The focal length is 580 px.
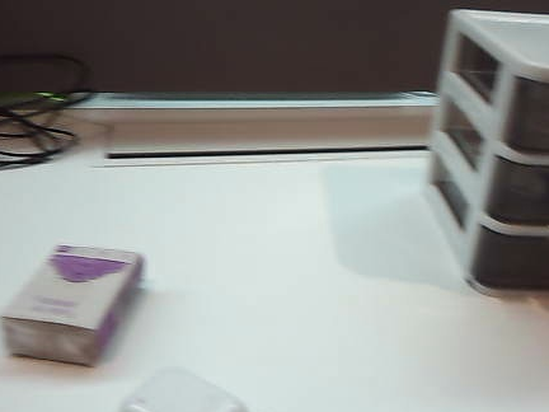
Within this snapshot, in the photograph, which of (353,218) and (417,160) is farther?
(417,160)

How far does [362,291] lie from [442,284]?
2.36 inches

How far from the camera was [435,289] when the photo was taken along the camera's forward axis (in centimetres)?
39.9

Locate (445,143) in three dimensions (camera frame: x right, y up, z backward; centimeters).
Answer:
(14.1, 5.2, -47.0)

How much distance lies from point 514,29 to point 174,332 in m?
0.311

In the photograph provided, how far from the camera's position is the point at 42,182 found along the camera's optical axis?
52.1cm

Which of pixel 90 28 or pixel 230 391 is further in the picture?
pixel 90 28

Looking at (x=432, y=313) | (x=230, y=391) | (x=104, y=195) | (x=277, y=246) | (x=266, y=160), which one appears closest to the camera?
(x=230, y=391)

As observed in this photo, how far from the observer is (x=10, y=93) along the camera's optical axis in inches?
25.94

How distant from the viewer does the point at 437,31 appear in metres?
0.682

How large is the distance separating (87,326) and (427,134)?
0.468 m

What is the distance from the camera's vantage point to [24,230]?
44.9cm

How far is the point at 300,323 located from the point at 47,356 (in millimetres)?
146

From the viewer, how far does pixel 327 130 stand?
662 millimetres

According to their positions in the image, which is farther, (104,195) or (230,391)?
(104,195)

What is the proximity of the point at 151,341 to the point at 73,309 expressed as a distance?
49 millimetres

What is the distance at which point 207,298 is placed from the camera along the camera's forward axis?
1.255 feet

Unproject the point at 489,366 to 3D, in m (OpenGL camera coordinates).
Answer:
(0.127, -0.095, -0.333)

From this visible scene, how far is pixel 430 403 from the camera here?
307mm

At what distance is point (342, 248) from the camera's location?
0.441 meters

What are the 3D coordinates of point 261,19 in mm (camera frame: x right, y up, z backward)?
(-14, 207, -649)

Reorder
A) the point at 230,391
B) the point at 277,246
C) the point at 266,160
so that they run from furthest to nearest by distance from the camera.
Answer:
the point at 266,160 > the point at 277,246 > the point at 230,391

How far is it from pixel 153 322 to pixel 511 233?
0.773 feet
